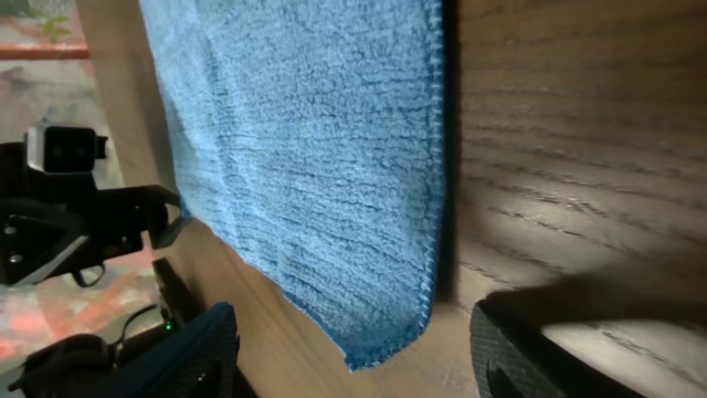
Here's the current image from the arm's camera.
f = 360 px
Of the two, the spot at column 209, row 189 and the spot at column 460, row 164, which one is farther back?
A: the spot at column 460, row 164 B: the spot at column 209, row 189
B
How far away does the spot at column 173, row 352 sit from the point where this was shot?
A: 145 mm B: 318 mm C: 66 mm D: 30 mm
C
Distance of the spot at column 548, row 257 from camera < 50 mm?
A: Yes B: No
B
Could you estimate how far the spot at column 634, row 198 is from the camera?
A: 108 mm B: 60 mm C: 34 mm
B
How long would a straight line from the spot at column 281, row 207 to the spot at column 209, row 189 be?
A: 109 mm B: 66 mm C: 40 mm
A
Depth estimate for the spot at column 112, row 33, please.
A: 439 mm B: 158 mm C: 264 mm D: 732 mm
A
